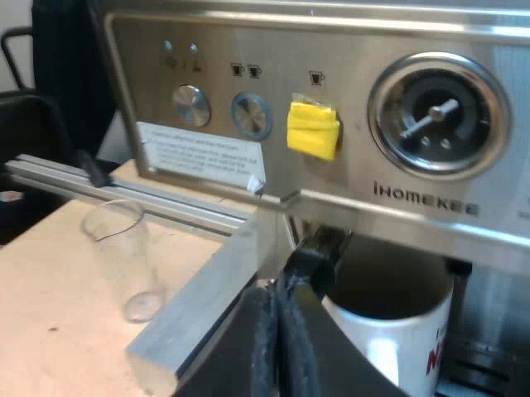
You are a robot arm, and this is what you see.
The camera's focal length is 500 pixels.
[request] Which side, right or left, should the arm veer to avoid clipping the white mug?
[reply] Left.
[request] If you swept your gaze across the photo from one side edge to the other, which edge, right or left, should you start from to reach the white handle as late as possible?
[reply] Left.
[request] Which way does the white handle travel if it's shoved inward, toward the photo's middle, right or left?
[reply] Left.
[request] Is the white mug lost if only the left half of the frame is kept?
[reply] Yes.
